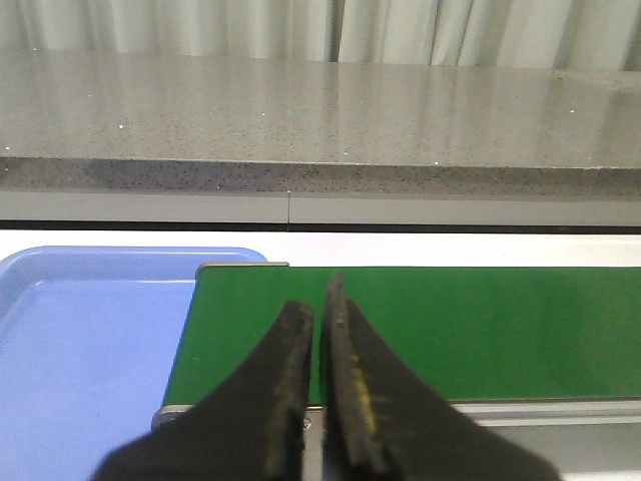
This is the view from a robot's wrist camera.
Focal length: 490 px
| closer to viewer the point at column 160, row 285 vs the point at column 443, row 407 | point at column 443, row 407 |
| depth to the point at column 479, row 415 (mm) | 313 |
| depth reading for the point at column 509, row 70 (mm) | 1116 |
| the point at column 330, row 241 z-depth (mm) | 606 |
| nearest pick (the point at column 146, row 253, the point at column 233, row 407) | point at column 233, row 407 |
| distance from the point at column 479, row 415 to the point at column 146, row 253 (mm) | 348 |
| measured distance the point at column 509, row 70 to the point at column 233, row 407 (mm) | 1189 |
